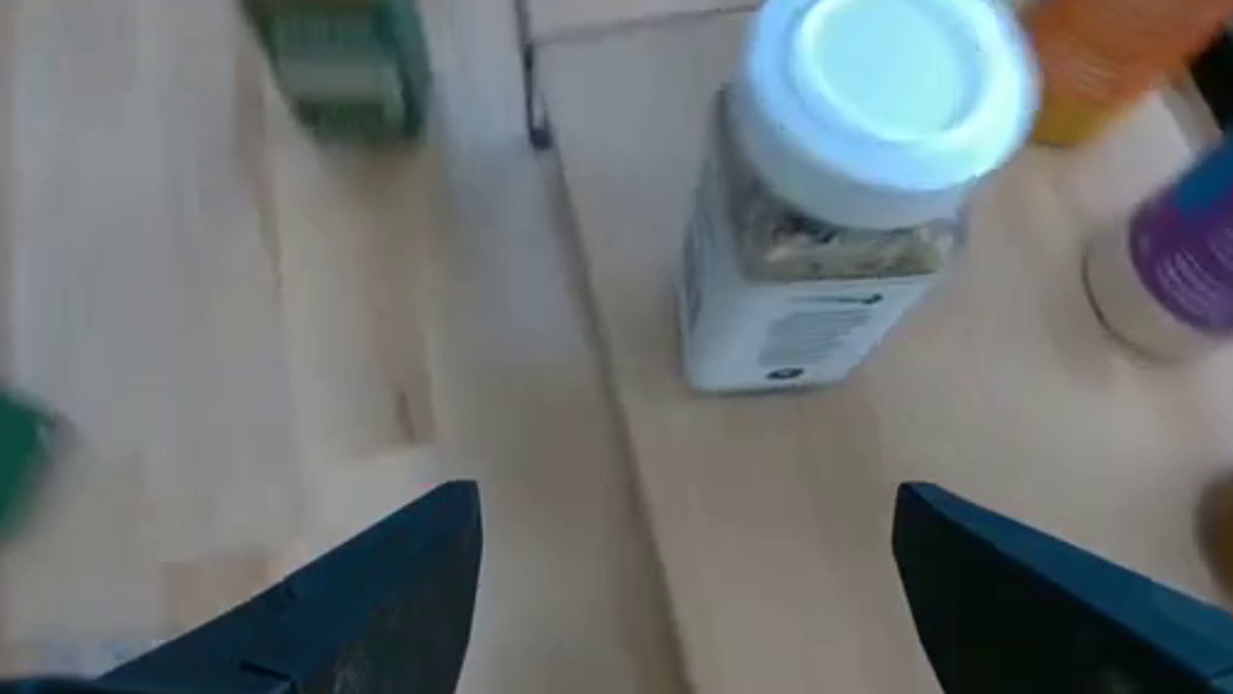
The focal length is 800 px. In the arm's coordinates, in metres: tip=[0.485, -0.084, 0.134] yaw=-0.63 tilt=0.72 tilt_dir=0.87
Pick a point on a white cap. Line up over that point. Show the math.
White cap: at (888, 79)
Going straight down, the gripper lands at: (625, 604)
Offset right in the image ≈ 0.030 m
Offset up in the image ≈ 0.064 m
Image right, in the arm's axes = (cos(yaw), sin(yaw)) = (cos(-0.63), sin(-0.63)) = (0.808, -0.589)
Image up, in the arm's axes = (-sin(yaw), cos(yaw)) = (0.589, 0.808)
Move = offset right × image right + offset up × image up = 0.030 × (0.808, -0.589) + 0.064 × (0.589, 0.808) = (0.062, 0.034) m
Target = tip + move = (0.485, -0.084) + (0.062, 0.034) = (0.547, -0.050) m
Distance to move = √(0.062² + 0.034²) = 0.071 m
Lined up to begin with (within 0.02 m)? 0.071 ≥ 0.02, so no
